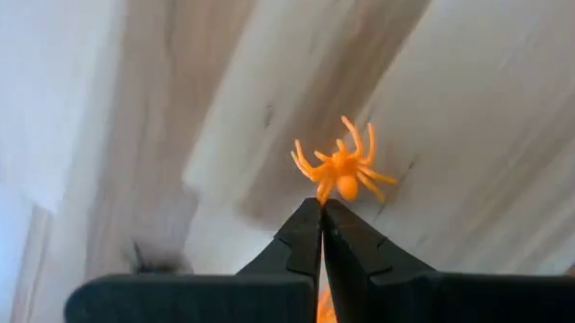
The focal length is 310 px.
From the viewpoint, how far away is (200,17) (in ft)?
0.316

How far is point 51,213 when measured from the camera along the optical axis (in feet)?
0.449

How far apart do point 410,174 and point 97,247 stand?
0.134m

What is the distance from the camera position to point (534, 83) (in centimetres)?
8.4

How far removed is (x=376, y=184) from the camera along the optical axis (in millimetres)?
103

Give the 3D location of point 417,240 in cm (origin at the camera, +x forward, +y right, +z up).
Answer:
(10.7, 4.6, -2.8)

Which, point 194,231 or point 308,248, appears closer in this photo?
point 308,248

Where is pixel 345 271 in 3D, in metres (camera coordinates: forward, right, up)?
(0.074, 0.014, -0.026)

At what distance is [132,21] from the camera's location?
101 mm

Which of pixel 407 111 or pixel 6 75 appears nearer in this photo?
pixel 407 111

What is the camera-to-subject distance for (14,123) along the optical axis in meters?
0.124

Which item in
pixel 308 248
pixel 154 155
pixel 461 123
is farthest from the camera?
pixel 154 155

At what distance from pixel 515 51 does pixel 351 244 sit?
2.73 inches

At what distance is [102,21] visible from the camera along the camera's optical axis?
103 millimetres

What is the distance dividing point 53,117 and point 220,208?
0.238 ft

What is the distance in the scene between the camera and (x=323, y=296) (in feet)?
0.393

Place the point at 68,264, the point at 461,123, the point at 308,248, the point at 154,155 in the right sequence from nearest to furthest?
the point at 308,248 < the point at 461,123 < the point at 154,155 < the point at 68,264

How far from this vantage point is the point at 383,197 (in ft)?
0.343

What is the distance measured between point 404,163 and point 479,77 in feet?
0.107

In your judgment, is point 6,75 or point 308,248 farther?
point 6,75

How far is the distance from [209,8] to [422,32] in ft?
0.207

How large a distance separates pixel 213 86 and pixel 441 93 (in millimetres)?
71

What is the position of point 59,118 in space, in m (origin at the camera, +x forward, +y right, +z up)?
(0.119, -0.087, 0.016)
